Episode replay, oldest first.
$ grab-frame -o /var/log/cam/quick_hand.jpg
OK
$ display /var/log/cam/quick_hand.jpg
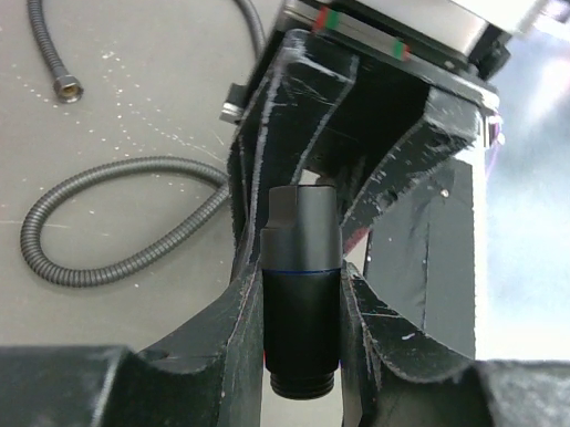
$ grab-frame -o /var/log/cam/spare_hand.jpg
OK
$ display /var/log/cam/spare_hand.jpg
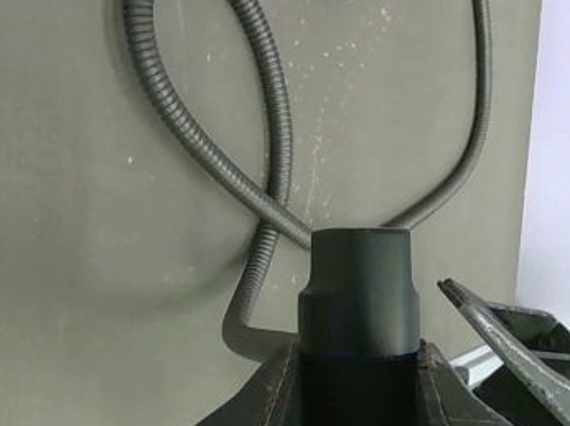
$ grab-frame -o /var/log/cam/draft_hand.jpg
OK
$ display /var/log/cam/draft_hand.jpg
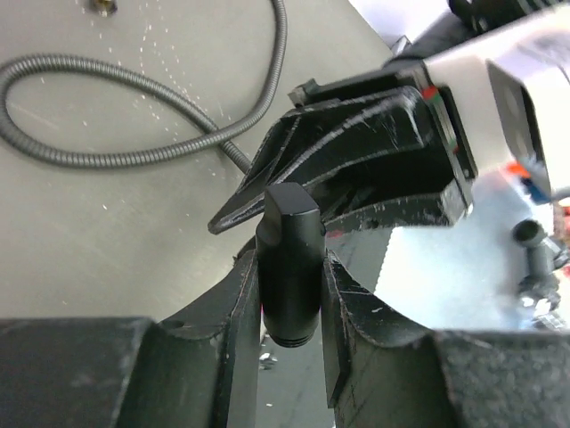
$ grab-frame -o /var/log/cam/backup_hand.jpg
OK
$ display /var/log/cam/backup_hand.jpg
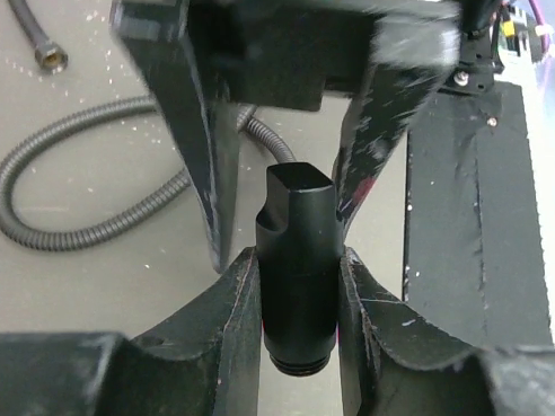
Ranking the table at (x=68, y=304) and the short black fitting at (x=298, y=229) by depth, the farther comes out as the table.
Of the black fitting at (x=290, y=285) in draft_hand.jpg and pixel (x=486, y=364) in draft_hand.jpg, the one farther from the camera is the black fitting at (x=290, y=285) in draft_hand.jpg.
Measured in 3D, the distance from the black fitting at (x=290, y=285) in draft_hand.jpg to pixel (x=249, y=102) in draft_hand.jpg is 34.6 centimetres.
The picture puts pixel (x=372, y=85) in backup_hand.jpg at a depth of 12.8 centimetres.
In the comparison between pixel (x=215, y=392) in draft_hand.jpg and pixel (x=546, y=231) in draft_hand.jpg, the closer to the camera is pixel (x=215, y=392) in draft_hand.jpg.
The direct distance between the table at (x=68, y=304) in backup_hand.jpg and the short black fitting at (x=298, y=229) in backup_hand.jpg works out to 25.7 centimetres.
